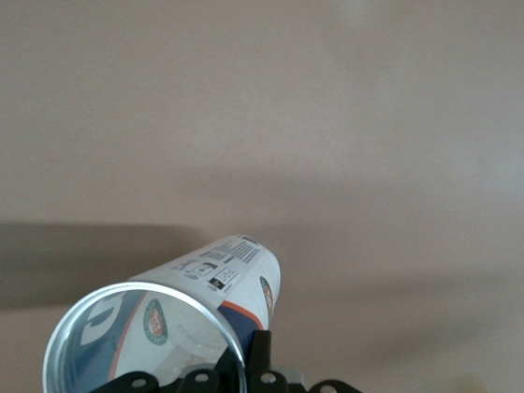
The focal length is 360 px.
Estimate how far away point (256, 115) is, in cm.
38.5
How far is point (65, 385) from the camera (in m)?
0.145
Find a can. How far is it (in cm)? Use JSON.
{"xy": [167, 322], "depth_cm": 20.0}
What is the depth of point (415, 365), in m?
0.580
